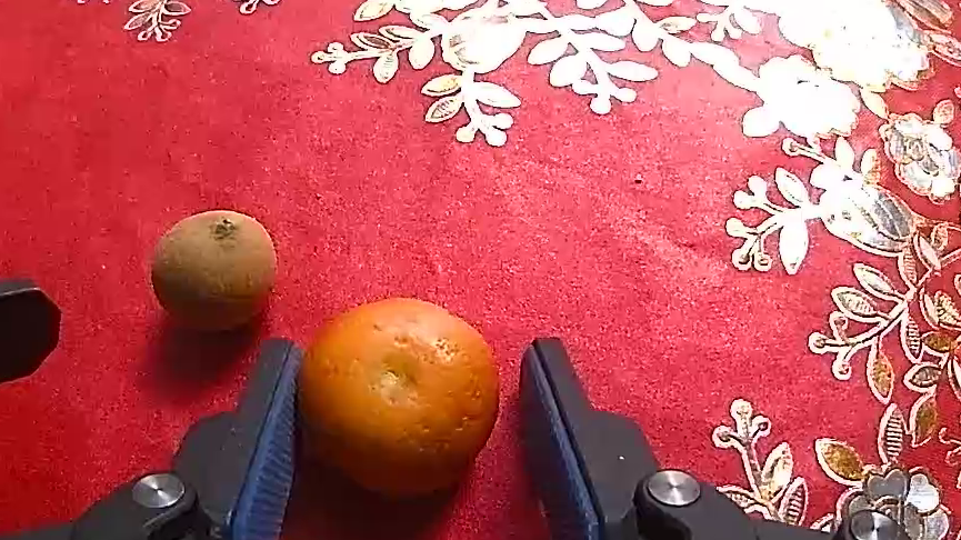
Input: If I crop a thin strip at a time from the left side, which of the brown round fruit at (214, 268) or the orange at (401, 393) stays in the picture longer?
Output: the orange
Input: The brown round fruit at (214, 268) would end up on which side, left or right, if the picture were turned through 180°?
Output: right
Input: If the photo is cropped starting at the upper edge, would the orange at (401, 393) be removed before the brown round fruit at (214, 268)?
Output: no
